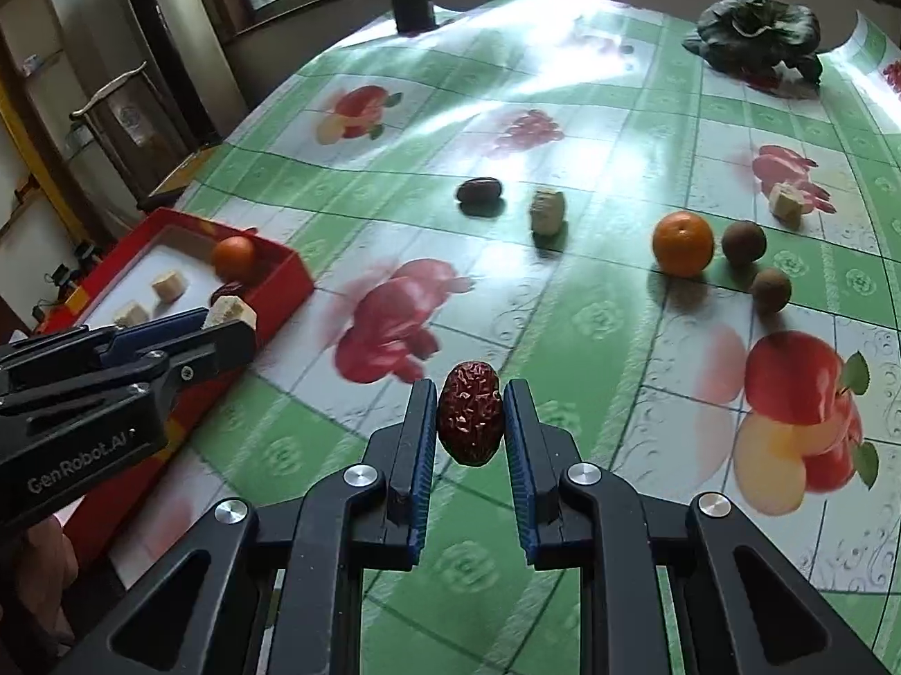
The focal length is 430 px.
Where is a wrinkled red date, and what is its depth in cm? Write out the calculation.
Location: (471, 407)
Edge pixels: (470, 361), (470, 465)
Apparent size = 465 - 361 = 104 px
Real size ≈ 2.9 cm
Distance = focal length × real size / apparent size = 430 × 2.9 / 104 = 12.0 cm
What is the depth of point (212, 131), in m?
1.625
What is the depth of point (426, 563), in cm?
13.5
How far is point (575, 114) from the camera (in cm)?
34.4
